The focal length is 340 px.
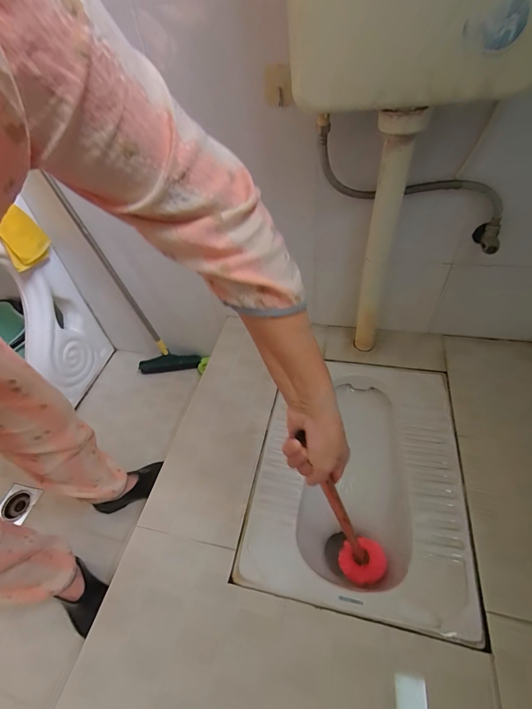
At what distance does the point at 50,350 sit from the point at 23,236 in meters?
0.344

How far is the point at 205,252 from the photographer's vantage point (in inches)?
11.29

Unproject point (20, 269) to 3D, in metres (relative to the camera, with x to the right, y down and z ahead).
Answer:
(-0.634, -0.220, 0.868)

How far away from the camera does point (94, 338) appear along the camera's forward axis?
1.183 m

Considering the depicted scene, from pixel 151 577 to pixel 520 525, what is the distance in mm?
665

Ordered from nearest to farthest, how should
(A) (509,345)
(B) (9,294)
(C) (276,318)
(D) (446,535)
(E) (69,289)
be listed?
(C) (276,318), (D) (446,535), (A) (509,345), (E) (69,289), (B) (9,294)

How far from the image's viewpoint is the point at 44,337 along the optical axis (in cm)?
100.5

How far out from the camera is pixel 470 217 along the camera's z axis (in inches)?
26.73

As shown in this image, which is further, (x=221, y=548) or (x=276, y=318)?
(x=221, y=548)

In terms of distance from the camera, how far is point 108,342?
127.0 centimetres

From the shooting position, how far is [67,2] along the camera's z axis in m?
0.148

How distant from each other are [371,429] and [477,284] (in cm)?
41.4

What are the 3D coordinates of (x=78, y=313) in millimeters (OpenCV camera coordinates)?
(-625, -137, 1118)

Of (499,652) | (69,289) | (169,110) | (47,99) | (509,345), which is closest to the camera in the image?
(47,99)

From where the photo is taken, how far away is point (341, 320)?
0.922 m

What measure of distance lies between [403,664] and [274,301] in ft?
1.839

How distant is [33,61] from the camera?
148 mm

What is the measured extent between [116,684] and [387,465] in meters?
0.583

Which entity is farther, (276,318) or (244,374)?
(244,374)

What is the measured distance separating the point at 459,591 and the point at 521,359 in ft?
1.846

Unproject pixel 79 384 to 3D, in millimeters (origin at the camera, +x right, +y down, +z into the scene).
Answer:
(-612, 100, 1103)

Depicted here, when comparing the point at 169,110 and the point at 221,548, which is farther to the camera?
the point at 221,548

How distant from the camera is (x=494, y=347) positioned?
2.825ft
